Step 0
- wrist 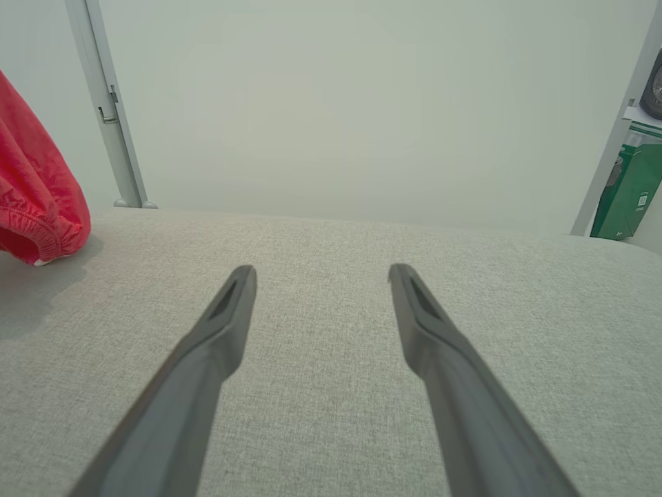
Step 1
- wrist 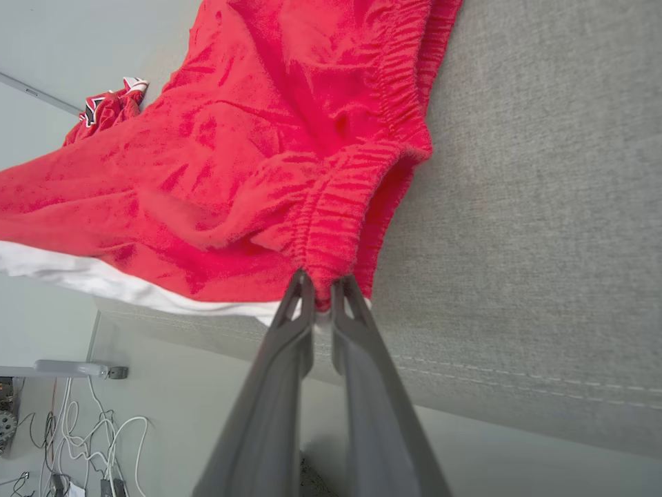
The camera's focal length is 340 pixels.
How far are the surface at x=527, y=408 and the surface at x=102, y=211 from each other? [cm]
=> 24.8 cm.
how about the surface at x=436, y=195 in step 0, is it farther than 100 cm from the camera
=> Nope.
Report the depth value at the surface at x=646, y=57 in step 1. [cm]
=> 10.7 cm.
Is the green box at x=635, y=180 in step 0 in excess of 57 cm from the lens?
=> Yep.
